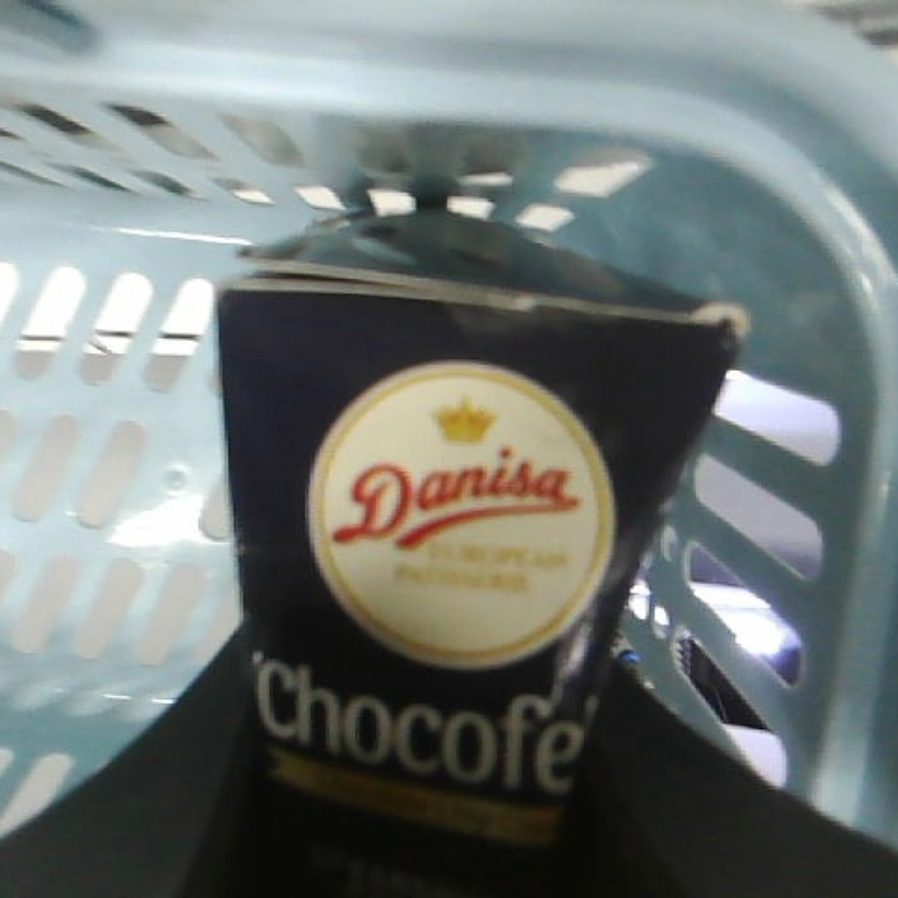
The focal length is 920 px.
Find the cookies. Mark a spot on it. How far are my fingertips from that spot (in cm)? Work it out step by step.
Where the fingertips would meet: pixel (402, 650), depth ≈ 12.0 cm
Cookies: pixel (444, 620), depth ≈ 7.1 cm
Ahead = object depth − fingertip depth = 7.1 − 12.0 = -4.9 cm
Right of the fingertips ≈ 0.3 cm
Down from the fingertips ≈ -1.5 cm
Straight-line distance = √(ahead² + right² + down²) = √((-4.9)² + 0.3² + (-1.5)²) = 5.1 cm
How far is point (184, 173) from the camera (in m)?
0.170
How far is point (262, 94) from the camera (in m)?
0.106
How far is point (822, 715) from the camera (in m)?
0.121
